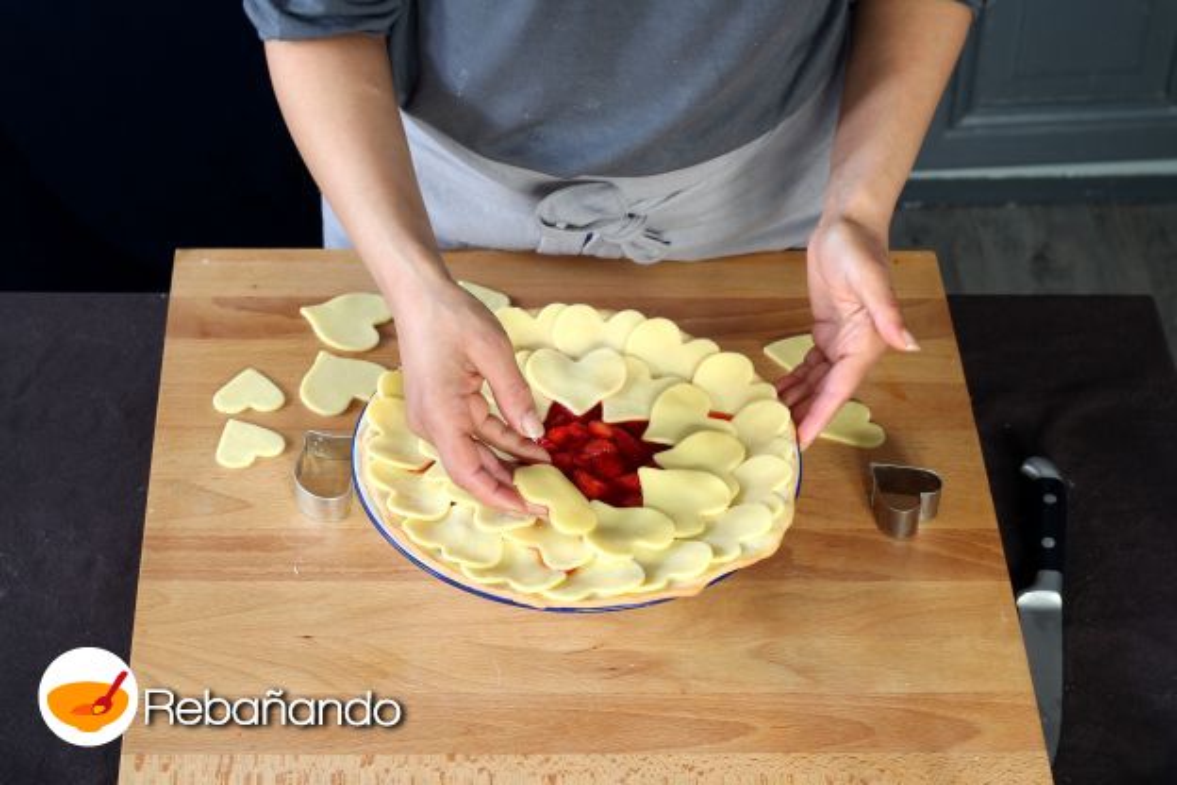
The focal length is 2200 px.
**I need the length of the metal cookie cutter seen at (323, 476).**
Around 0.06 m.

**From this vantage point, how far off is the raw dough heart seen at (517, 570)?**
Around 1.29 m.

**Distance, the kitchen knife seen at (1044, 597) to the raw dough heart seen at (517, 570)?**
Around 0.40 m.

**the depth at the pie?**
Around 1.35 m.

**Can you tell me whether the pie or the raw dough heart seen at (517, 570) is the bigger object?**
The pie.

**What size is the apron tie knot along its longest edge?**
Around 0.09 m.

